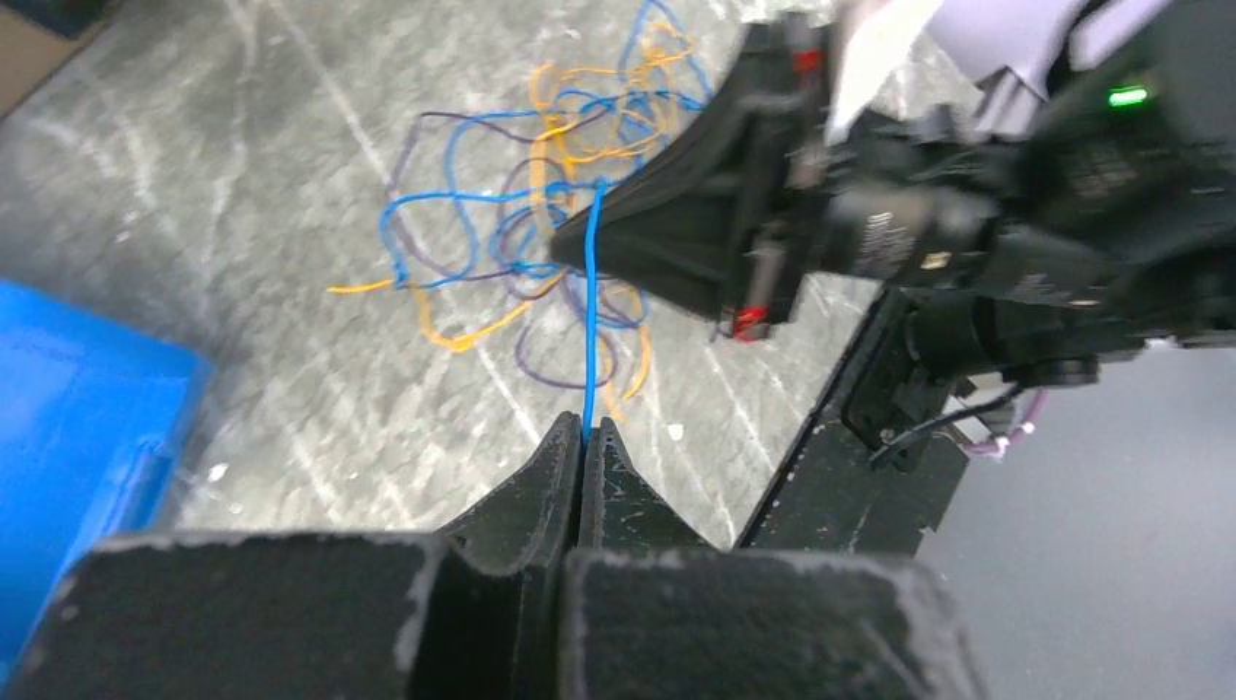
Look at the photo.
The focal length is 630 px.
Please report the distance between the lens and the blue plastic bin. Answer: 282 mm.
